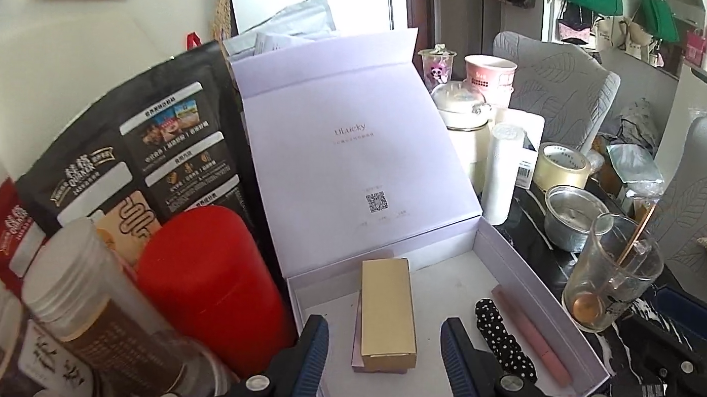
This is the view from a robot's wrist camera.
**What's the 3D distance the tan box at (386, 317) to the white box at (344, 123)?
[1] 8.4 inches [2] 5.1 inches [3] 3.1 inches**
1

**How far away does the tan box at (386, 317) sit from the point where this was shot?
[1] 18.5 inches [2] 10.0 inches**
2

**From the camera, how far is the white box at (344, 123)?
[1] 21.4 inches [2] 12.9 inches**
2

**How wide is the tan box at (386, 317), for grasping purposes?
[1] 1.7 inches [2] 1.0 inches [3] 2.8 inches**
1

